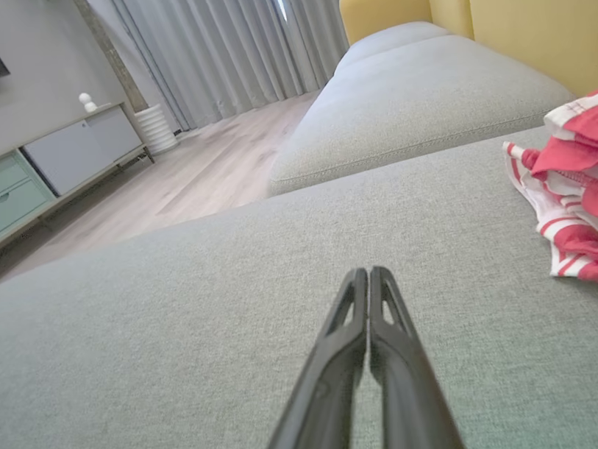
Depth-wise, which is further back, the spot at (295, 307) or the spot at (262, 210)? the spot at (262, 210)
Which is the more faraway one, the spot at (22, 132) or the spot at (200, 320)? the spot at (22, 132)
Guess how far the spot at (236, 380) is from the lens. roughly 21.1 cm
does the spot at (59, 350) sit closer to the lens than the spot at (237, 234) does yes
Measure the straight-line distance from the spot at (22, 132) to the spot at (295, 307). roughly 293.7 cm
